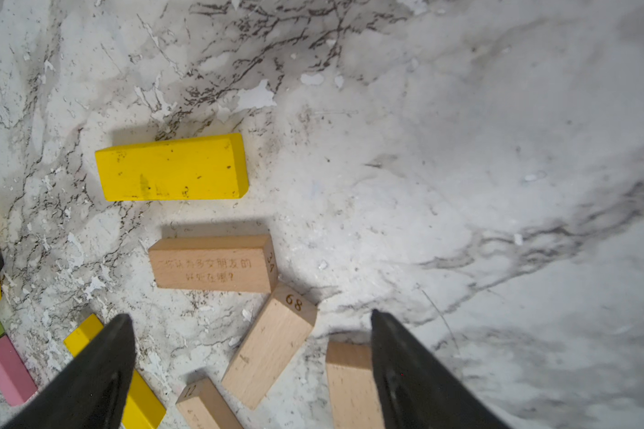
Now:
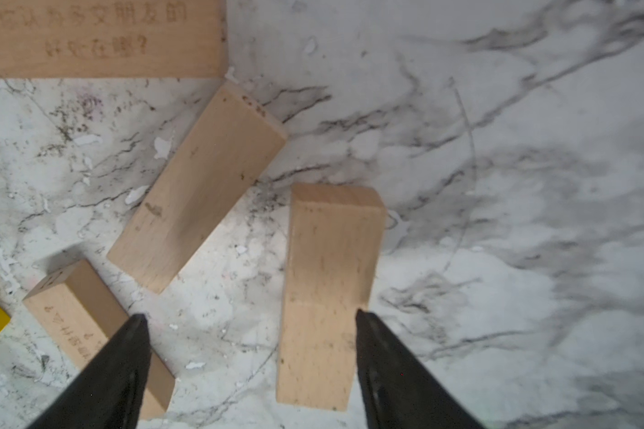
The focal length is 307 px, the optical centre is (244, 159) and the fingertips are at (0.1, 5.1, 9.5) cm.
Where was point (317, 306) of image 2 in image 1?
out of view
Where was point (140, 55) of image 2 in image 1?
[230, 281]
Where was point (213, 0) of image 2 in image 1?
[262, 259]
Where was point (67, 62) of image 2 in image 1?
[196, 283]
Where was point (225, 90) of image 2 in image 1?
[275, 299]
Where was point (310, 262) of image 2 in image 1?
[344, 401]
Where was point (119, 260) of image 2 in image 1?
[228, 387]
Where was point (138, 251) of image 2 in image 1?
[238, 382]
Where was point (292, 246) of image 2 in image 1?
[330, 389]
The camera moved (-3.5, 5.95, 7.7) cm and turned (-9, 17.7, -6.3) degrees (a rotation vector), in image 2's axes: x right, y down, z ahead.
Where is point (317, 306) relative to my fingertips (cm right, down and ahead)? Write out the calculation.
In image 1: out of view, so can't triangulate
Depth ≈ 11.0 cm
Right of the camera ≈ 2.6 cm
Down from the camera ≈ 4.9 cm
From the fingertips = (right, down, depth) − fingertips = (2.6, 4.9, 11.0) − (0.1, 5.1, 9.5) = (2.5, -0.2, 1.5) cm
Is that point where the fingertips would close? maybe
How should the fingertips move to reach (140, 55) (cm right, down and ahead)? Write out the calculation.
In image 1: (230, 281)
Lens distortion: small, but non-square pixels can throw off triangulation
Depth ≈ 8.7 cm
Right of the camera ≈ -2.9 cm
Down from the camera ≈ -2.7 cm
From the fingertips = (right, down, depth) − fingertips = (-2.9, -2.7, 8.7) − (0.1, 5.1, 9.5) = (-3.0, -7.8, -0.8) cm
Is that point where the fingertips would close? no
